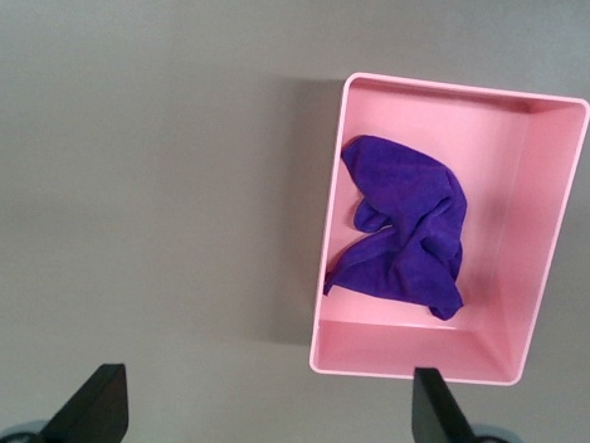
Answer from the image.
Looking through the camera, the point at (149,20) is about 51.9 centimetres away.
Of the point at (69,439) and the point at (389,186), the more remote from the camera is the point at (389,186).
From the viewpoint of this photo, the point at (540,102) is 49.8 centimetres away.
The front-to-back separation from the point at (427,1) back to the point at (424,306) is 11.2 centimetres.
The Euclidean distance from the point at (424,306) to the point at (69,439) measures 55.8 centimetres.
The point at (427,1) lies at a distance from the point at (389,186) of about 20.6 centimetres.
